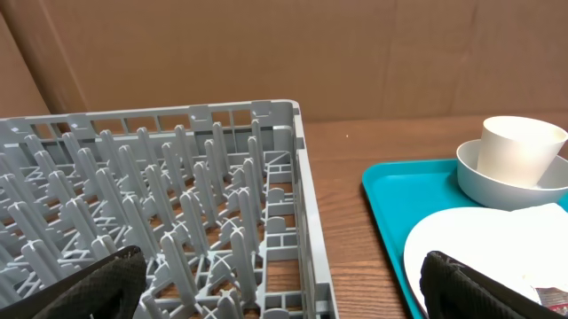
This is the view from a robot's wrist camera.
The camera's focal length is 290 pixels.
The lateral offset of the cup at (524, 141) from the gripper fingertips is 26 centimeters to the right.
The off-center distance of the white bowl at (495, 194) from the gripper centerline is 24 centimeters to the right.
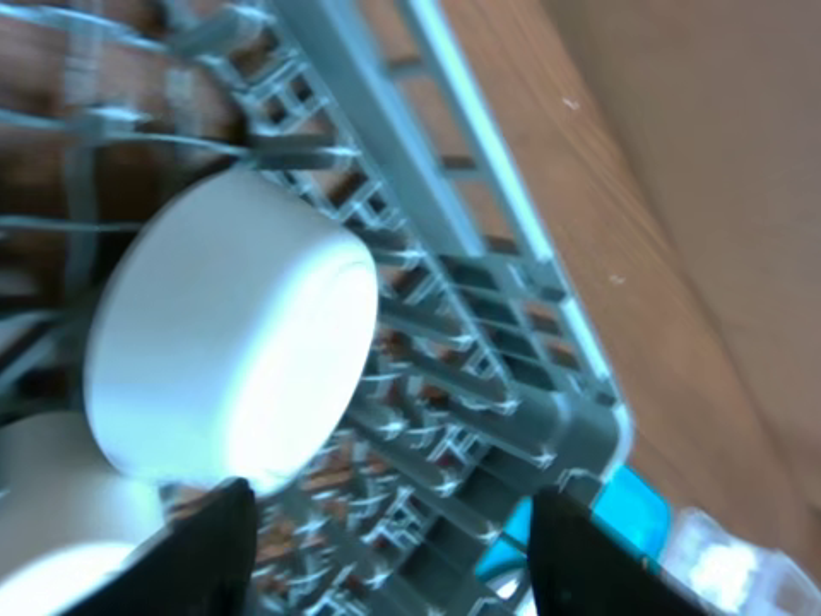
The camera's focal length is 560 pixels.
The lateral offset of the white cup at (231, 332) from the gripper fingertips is 5 centimeters to the left.
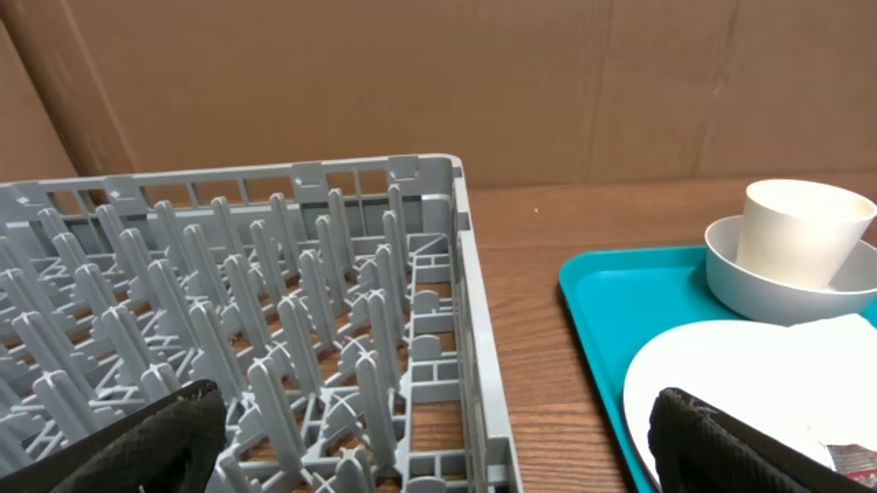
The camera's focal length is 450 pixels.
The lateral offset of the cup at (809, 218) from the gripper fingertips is 26 centimeters to the right.
